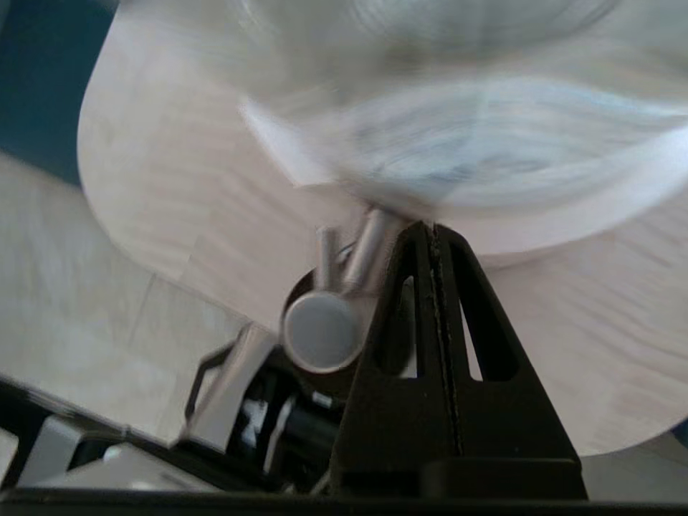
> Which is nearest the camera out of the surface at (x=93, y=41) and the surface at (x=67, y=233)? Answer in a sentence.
From the camera's viewpoint, the closer of the surface at (x=93, y=41) and the surface at (x=67, y=233) is the surface at (x=93, y=41).
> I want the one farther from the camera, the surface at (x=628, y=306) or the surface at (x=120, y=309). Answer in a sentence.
Of the surface at (x=628, y=306) and the surface at (x=120, y=309), the one with the larger depth is the surface at (x=120, y=309).
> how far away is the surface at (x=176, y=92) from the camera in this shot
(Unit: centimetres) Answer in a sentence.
The depth of the surface at (x=176, y=92) is 47.2 cm.
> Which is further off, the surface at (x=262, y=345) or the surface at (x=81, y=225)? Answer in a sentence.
Of the two, the surface at (x=262, y=345) and the surface at (x=81, y=225), the farther is the surface at (x=81, y=225).
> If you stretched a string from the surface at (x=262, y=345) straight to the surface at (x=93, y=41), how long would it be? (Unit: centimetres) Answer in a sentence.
Between the surface at (x=262, y=345) and the surface at (x=93, y=41), the distance is 66.1 cm.
